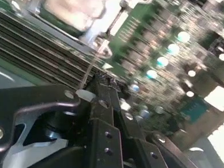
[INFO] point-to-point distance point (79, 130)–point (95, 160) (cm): 4
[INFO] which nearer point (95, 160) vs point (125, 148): point (95, 160)
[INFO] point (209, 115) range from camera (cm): 23
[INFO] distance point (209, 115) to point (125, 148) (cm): 15
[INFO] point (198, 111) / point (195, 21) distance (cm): 9
